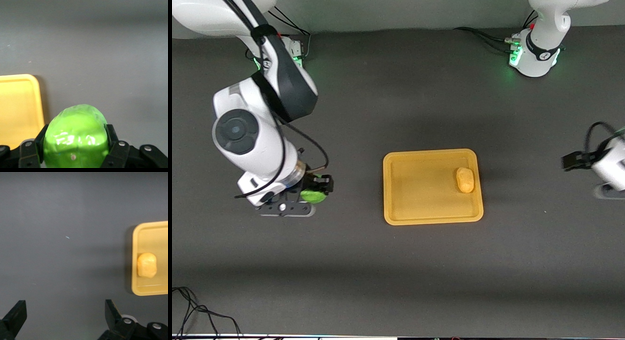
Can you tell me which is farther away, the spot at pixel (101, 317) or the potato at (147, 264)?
the spot at pixel (101, 317)

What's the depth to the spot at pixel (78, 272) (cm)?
50.9 cm

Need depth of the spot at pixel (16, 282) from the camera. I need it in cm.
51.0 cm

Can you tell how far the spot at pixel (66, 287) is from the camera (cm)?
52.3 cm

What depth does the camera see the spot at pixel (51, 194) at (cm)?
43.5 cm

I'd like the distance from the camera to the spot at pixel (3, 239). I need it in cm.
46.6 cm

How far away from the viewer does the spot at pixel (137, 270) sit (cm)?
49.5 cm

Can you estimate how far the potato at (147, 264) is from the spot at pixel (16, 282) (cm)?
48.0 cm

